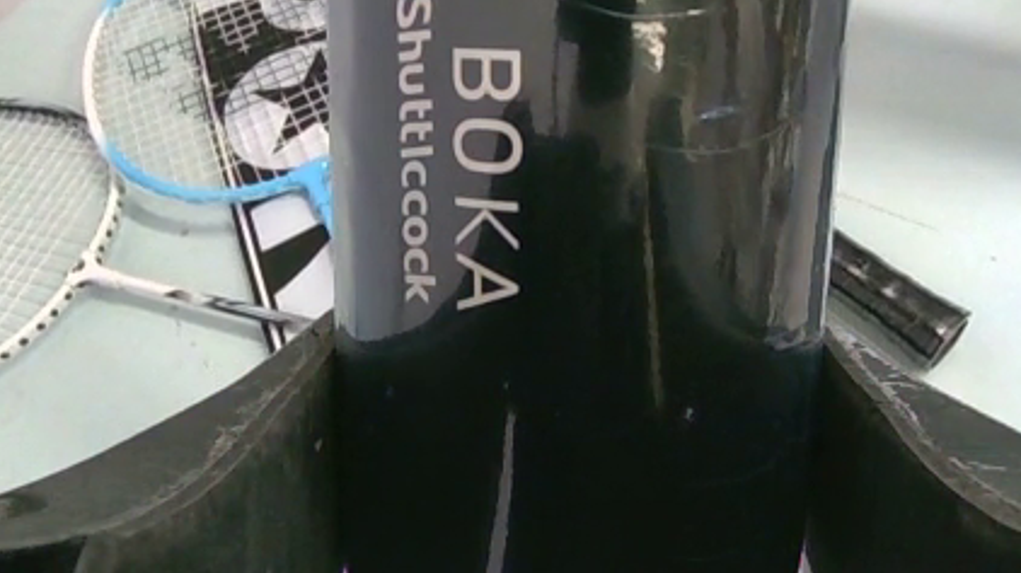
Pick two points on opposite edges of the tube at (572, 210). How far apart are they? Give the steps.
Real size ≈ 5.8 cm
Opposite edges: (337, 210), (828, 210)
Size in pixels = 828 - 337 = 491 px
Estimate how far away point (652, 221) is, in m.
0.097
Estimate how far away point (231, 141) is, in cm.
51.9
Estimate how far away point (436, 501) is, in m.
0.108
